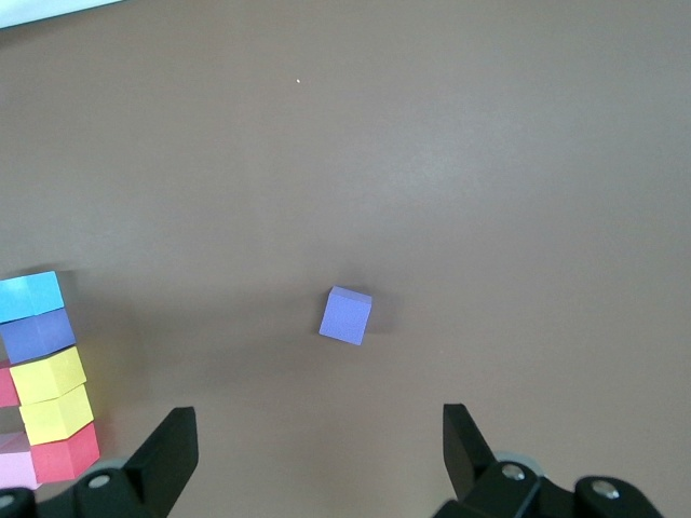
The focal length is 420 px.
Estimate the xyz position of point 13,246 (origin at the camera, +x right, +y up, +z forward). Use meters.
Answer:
(-0.531, 0.022, 0.657)

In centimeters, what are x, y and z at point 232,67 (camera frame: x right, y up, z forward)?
(-16.8, 28.1, 60.3)

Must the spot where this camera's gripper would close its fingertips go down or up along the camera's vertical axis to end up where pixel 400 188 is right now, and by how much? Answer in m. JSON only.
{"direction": "up", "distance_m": 0.164}

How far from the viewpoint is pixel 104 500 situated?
0.313ft

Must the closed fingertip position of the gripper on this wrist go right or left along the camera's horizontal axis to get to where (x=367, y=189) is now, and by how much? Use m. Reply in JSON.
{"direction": "right", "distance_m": 0.039}

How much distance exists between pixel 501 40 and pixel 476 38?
34 mm

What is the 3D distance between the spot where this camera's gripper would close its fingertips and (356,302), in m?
0.41

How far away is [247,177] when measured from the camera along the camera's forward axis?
0.62 m

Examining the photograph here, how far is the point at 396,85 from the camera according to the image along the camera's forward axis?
0.59 m

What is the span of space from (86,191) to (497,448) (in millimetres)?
745

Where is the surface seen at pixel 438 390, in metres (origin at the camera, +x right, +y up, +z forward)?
(0.138, -0.197, 0.633)

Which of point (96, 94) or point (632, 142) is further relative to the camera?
point (96, 94)

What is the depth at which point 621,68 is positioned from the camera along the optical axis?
0.57 metres

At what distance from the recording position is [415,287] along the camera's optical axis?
0.62 metres

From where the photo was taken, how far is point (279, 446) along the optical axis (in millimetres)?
662

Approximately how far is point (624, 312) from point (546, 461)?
254 mm

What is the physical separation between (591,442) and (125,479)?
0.71 metres

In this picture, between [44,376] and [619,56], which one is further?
[44,376]

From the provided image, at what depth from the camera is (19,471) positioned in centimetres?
62.6

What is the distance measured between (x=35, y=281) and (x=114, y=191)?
0.570 feet

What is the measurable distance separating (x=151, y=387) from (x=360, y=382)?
0.34 meters

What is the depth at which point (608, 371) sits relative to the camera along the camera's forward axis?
612mm

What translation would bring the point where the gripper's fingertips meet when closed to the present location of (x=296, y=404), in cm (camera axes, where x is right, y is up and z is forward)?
(-7.0, -16.5, 48.8)

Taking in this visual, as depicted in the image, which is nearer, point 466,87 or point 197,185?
point 466,87

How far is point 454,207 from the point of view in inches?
23.72
